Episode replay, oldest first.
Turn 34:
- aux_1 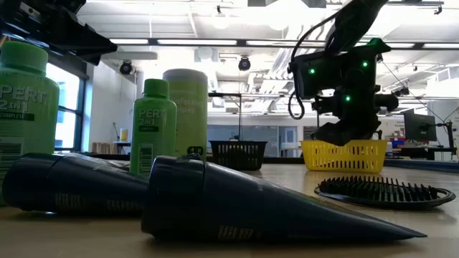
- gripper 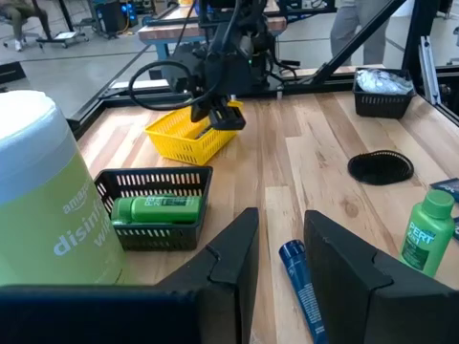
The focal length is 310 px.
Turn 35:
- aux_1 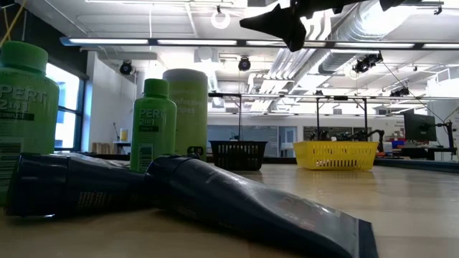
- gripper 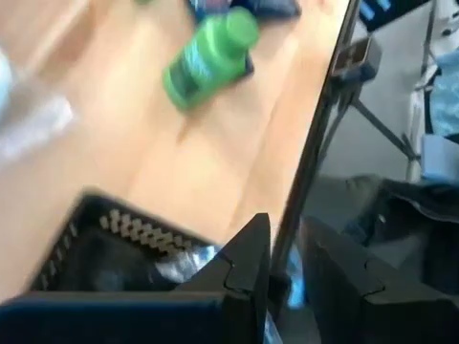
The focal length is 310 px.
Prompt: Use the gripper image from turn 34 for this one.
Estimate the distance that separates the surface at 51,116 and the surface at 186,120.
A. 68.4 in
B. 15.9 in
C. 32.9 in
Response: B

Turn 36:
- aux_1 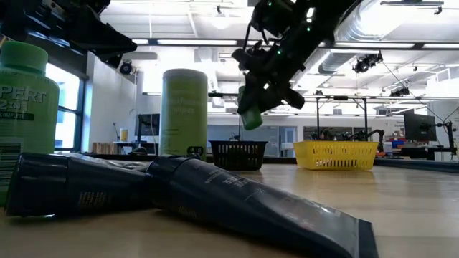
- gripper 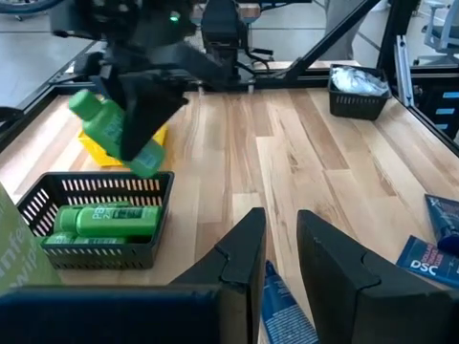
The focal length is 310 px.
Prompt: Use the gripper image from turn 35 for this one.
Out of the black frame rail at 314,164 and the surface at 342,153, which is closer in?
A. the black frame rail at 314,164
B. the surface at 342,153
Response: A

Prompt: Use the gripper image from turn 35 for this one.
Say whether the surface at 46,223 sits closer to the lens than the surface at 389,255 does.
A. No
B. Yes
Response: B

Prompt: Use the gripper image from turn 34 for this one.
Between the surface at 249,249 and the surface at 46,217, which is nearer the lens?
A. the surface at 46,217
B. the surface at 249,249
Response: B

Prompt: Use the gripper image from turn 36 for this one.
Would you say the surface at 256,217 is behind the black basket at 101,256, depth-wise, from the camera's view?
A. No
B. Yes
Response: A

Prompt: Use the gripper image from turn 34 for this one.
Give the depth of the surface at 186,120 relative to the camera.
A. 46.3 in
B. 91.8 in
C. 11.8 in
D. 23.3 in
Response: D

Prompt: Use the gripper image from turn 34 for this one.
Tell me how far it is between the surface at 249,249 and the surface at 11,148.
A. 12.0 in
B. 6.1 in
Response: B

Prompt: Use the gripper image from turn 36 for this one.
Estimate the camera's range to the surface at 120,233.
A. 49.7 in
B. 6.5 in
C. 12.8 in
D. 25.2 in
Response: C

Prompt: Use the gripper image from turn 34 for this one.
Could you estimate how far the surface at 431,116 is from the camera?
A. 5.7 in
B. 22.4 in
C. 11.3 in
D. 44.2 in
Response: B

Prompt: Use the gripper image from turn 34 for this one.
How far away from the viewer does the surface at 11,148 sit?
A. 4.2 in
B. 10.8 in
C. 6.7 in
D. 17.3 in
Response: C

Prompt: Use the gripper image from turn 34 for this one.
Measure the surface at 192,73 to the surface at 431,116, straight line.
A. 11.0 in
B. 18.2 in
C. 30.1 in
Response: B

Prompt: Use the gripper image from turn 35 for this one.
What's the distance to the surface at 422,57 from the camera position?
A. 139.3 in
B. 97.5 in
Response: B

